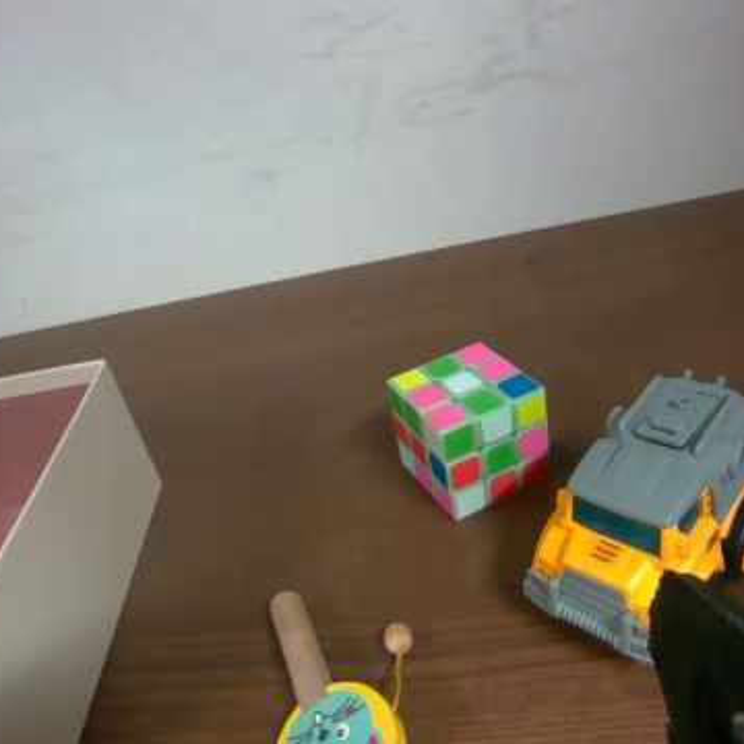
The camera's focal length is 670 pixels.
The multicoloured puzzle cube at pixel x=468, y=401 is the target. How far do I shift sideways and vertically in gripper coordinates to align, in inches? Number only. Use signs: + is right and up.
(3.1, -2.9)
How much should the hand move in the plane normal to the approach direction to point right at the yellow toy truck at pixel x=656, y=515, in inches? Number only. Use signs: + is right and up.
(4.8, -2.6)
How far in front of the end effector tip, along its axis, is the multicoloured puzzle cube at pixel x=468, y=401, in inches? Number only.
8.2
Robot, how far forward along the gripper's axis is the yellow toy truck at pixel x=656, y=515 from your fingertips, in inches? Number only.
4.4
